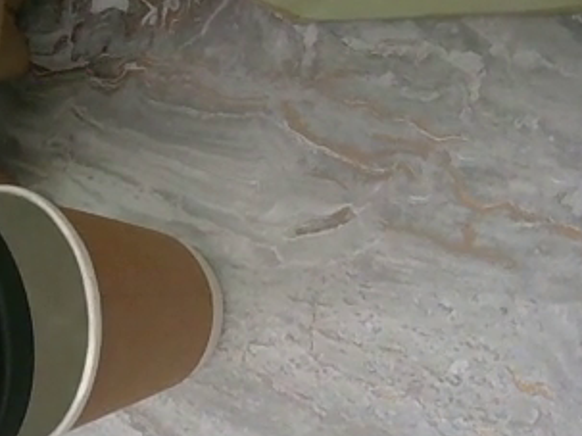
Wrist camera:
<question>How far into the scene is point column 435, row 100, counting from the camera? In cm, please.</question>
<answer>26.7 centimetres.</answer>
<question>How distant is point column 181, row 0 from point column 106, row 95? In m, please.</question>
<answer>0.054 metres.</answer>
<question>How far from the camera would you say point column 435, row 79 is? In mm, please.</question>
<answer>268 millimetres.</answer>
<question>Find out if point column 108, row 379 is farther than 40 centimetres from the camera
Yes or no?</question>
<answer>No.</answer>
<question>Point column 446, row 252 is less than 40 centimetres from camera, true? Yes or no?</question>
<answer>Yes.</answer>
